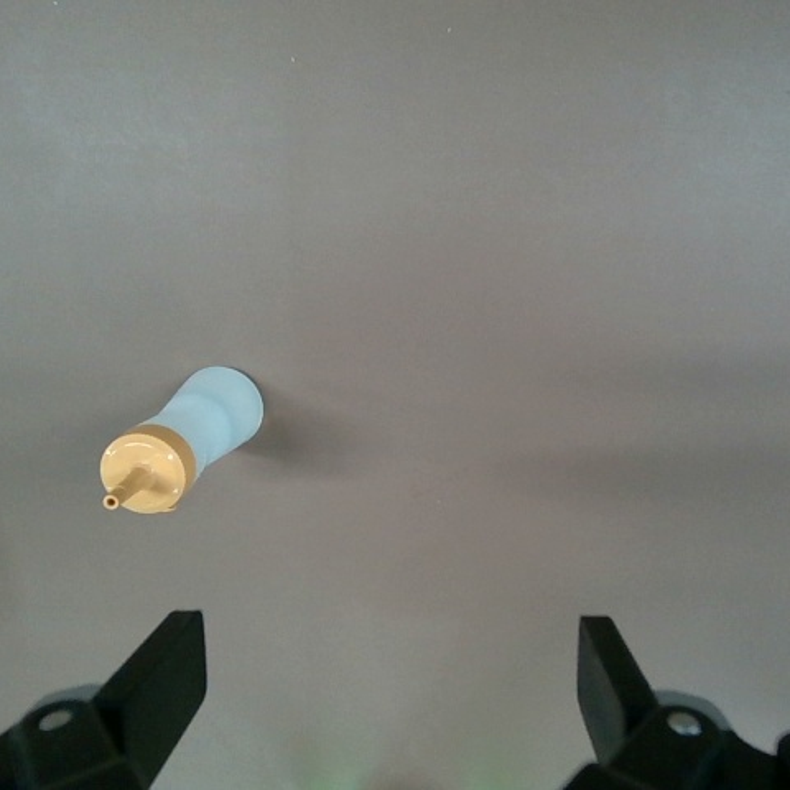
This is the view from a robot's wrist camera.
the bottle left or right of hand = left
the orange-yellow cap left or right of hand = left
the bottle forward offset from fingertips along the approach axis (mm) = 297
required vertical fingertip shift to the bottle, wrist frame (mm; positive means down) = -13
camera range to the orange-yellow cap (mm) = 386
